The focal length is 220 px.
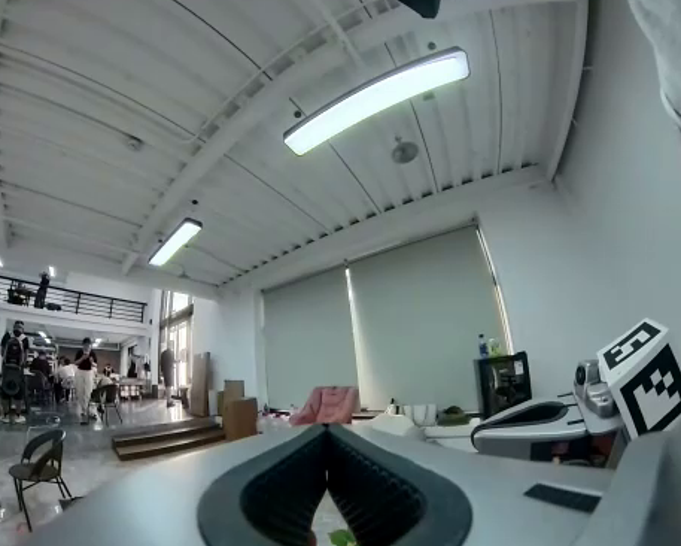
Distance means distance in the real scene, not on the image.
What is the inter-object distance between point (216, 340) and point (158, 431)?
1.972 meters

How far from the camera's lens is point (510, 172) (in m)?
2.259

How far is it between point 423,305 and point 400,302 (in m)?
0.291

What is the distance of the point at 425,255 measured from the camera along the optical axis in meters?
2.736

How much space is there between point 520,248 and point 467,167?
100.0 centimetres

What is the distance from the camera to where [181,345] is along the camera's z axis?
4165mm

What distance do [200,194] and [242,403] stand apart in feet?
9.262

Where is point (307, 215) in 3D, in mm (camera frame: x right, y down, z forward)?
(-388, -700, 2725)

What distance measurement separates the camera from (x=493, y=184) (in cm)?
232.4

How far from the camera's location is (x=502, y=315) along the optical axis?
210.2 cm

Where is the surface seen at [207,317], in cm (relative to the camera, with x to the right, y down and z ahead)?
(-278.5, 85.4, 421.5)

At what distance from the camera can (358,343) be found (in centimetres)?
280.0

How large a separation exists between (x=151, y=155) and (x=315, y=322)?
274.7cm

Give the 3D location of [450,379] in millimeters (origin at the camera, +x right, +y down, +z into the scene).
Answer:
(1223, 1112, 2157)

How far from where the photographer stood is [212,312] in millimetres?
4171

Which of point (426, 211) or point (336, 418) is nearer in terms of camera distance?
point (336, 418)

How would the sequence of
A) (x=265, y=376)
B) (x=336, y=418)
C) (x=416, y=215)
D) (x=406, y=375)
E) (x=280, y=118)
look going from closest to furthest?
(x=280, y=118), (x=336, y=418), (x=406, y=375), (x=416, y=215), (x=265, y=376)

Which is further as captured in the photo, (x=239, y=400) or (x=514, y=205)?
(x=239, y=400)

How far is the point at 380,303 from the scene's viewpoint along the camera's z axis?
2.828 m

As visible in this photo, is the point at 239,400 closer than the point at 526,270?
No

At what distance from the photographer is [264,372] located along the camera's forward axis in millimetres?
3360

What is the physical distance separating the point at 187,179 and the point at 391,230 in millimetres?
2187

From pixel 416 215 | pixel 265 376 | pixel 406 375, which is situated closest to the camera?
pixel 406 375
